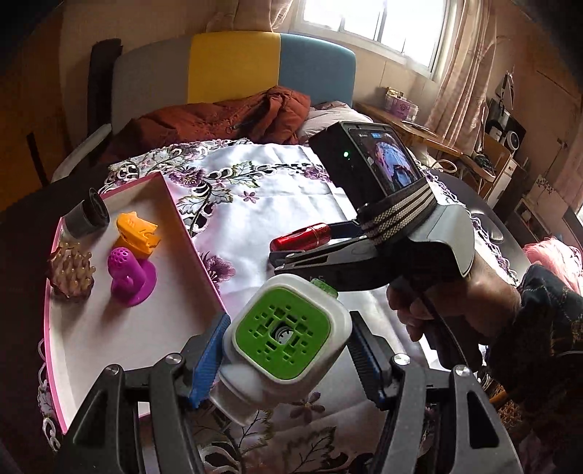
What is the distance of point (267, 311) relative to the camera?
0.307 ft

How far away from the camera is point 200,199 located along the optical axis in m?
0.302

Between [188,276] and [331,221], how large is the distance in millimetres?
202

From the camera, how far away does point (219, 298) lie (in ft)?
0.548

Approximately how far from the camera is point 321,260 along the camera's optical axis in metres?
0.152

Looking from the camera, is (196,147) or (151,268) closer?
(151,268)

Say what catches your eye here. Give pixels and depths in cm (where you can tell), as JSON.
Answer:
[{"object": "dark cylinder", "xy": [87, 215]}, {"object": "orange clip", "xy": [138, 233], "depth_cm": 20.7}, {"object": "rust-coloured jacket", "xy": [226, 120], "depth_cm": 58.3}, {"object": "wooden desk", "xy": [417, 133], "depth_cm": 82.8}, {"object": "red case", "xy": [304, 234], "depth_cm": 24.0}]

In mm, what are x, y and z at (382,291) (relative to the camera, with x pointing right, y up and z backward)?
(108, -41, -236)

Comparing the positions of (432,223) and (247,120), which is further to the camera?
(247,120)

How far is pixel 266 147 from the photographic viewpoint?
0.441 meters

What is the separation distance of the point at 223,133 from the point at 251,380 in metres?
0.657

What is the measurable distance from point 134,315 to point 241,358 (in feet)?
0.502

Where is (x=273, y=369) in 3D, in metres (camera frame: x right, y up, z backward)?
(-0.005, -0.046, -0.082)

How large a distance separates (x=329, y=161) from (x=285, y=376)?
11.7 centimetres

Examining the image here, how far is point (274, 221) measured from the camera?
11.23 inches

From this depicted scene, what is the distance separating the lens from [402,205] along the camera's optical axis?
10.9 cm

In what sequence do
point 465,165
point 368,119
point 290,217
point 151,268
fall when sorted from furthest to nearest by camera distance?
point 465,165
point 368,119
point 290,217
point 151,268

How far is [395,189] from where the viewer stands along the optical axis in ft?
0.372
